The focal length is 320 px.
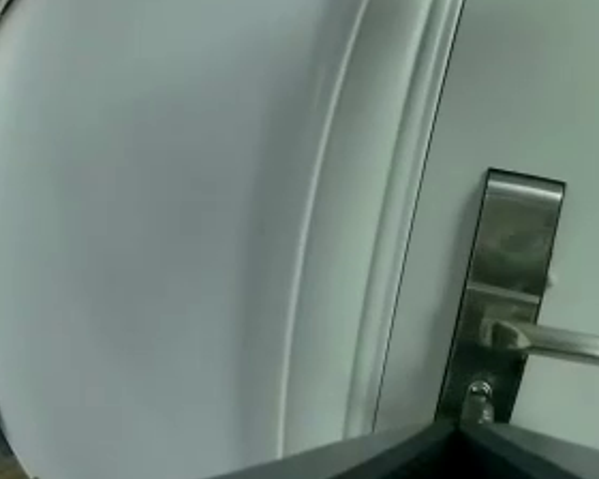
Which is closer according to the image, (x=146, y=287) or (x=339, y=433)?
(x=339, y=433)

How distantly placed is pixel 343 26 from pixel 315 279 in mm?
244

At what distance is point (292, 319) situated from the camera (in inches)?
12.31

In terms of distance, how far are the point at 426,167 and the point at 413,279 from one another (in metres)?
0.101

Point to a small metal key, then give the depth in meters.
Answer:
(482, 403), 0.219 meters

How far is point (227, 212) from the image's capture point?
1.286ft

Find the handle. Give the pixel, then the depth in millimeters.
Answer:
(587,351), 139 millimeters

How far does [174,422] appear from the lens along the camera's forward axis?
0.454 m

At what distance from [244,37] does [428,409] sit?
0.477 m

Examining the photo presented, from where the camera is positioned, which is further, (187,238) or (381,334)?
(187,238)

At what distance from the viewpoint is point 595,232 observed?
0.183 meters

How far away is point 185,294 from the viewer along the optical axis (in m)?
0.431

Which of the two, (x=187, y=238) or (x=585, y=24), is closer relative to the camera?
(x=585, y=24)

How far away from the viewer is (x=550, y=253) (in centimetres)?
19.7

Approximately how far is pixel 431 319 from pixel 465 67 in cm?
23.8

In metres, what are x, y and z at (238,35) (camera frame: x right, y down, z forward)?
(-0.095, -0.260, 0.415)

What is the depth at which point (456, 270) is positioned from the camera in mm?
249

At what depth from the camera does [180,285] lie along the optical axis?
1.431ft

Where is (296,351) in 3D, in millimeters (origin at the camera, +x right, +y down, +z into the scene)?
(-7, 106, 312)
